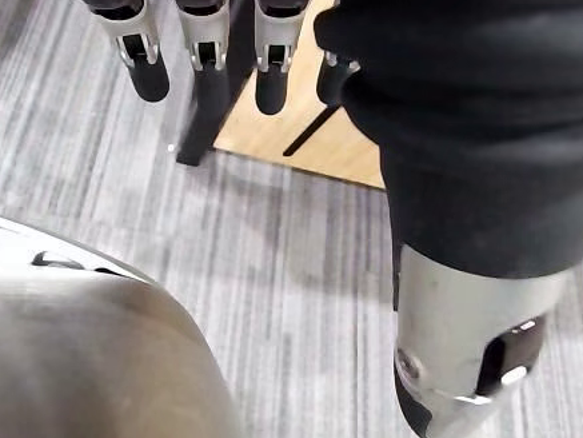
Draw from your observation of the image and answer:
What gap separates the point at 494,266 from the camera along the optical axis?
0.08m

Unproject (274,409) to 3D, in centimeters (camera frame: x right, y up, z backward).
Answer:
(-2.4, -25.3, -54.5)

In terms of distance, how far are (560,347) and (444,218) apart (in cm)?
88.6

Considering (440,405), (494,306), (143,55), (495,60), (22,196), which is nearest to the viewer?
(495,60)

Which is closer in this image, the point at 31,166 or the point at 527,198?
the point at 527,198

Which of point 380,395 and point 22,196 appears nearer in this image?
point 22,196

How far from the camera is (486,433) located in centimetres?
67.7

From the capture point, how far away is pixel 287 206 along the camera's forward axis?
637 mm

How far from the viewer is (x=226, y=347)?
1.774ft

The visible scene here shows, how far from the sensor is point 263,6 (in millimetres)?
132

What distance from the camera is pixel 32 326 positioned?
15.0 centimetres

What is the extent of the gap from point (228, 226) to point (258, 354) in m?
0.18

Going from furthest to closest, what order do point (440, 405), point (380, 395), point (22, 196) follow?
point (380, 395) → point (22, 196) → point (440, 405)

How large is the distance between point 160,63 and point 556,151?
13.5cm

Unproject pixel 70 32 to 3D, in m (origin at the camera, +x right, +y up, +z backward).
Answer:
(-0.332, 0.279, -0.570)

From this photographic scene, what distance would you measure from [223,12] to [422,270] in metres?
0.11

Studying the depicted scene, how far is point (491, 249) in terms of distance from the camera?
7.6cm

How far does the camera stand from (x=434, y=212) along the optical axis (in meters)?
0.07

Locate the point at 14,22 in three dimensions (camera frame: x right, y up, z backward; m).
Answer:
(-0.400, 0.284, -0.540)

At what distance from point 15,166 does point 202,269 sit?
11.02 inches

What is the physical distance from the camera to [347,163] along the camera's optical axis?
1.809ft

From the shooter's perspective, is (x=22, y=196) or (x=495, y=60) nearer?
(x=495, y=60)
